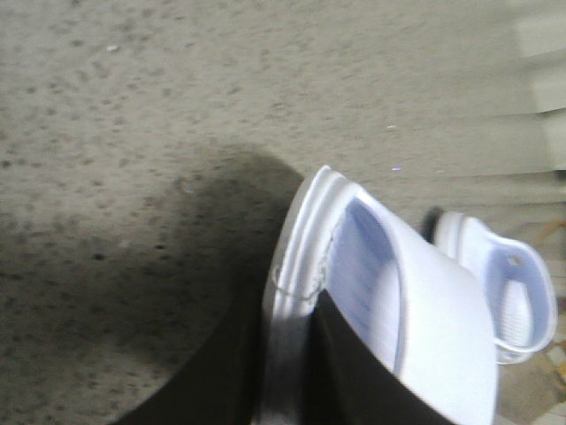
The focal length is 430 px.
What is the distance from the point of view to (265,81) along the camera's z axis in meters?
0.185

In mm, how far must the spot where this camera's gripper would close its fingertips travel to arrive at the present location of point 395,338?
39

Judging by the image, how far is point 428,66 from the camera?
1.070 feet

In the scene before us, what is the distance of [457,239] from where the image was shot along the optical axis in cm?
30.1

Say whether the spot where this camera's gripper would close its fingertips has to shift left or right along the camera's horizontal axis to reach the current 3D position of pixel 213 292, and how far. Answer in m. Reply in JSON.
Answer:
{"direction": "left", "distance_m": 0.025}

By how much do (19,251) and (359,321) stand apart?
0.322 feet

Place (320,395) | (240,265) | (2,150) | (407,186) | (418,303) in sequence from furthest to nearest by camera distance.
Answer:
(407,186) → (240,265) → (418,303) → (2,150) → (320,395)

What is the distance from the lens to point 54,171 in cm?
11.8

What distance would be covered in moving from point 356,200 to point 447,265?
0.161 ft

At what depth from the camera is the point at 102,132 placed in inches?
5.06

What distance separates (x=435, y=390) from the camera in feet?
0.427

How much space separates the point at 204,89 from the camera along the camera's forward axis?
0.159 meters

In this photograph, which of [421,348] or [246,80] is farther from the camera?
[246,80]

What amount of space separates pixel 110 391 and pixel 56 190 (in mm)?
61

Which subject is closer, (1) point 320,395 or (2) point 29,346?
(1) point 320,395

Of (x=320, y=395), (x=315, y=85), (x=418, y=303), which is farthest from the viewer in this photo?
(x=315, y=85)

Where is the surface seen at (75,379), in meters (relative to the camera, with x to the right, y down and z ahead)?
(-0.057, 0.051, 0.121)

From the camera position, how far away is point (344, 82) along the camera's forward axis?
23.4 cm

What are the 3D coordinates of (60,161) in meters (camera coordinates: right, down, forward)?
(-0.060, -0.009, 0.119)

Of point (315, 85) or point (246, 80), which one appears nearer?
point (246, 80)

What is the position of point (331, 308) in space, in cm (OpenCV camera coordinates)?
(1.1, 2.6, 10.0)

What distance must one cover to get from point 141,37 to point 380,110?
165 millimetres

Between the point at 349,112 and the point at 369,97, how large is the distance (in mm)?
25

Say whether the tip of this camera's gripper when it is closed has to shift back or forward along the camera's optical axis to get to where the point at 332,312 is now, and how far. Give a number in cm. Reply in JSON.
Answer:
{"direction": "back", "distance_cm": 1.8}

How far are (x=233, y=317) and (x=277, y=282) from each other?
0.039ft

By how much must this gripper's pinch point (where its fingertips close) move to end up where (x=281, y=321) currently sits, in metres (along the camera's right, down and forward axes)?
(0.000, -0.006, -0.023)

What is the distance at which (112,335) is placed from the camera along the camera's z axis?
0.130 metres
